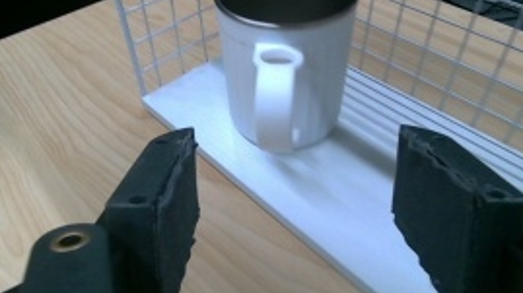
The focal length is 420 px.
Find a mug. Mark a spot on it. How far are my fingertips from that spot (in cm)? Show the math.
Where the fingertips would meet: at (295, 152), depth ≈ 11.2 cm
Mug: at (286, 0), depth ≈ 29.8 cm
Ahead = object depth - fingertip depth = 29.8 - 11.2 = 18.6 cm
Right of the fingertips ≈ 0.9 cm
Down from the fingertips ≈ -9.6 cm
Straight-line distance = √(ahead² + right² + down²) = √(18.6² + 0.9² + (-9.6)²) = 21.0 cm
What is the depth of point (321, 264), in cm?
25.3
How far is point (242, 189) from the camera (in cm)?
29.1
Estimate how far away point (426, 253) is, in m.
0.088
